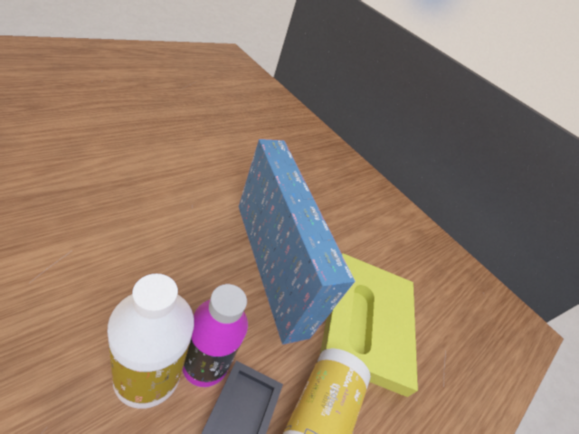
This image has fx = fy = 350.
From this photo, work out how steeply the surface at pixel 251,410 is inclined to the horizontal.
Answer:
~0°
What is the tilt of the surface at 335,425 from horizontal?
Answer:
~9°
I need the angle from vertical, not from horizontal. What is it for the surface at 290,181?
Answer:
~90°
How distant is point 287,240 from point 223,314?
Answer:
~5.6 inches
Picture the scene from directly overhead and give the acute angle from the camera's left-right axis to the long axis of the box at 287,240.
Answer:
~71°
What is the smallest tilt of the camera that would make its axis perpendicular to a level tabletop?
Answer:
~48°
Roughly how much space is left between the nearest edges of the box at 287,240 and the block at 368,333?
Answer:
~0.7 inches
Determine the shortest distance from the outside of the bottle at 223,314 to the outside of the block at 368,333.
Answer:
~4.4 inches
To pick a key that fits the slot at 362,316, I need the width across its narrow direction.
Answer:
~1.2 inches
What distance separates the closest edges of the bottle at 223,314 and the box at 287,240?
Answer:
~2.7 inches
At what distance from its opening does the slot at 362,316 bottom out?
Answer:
~0.9 inches
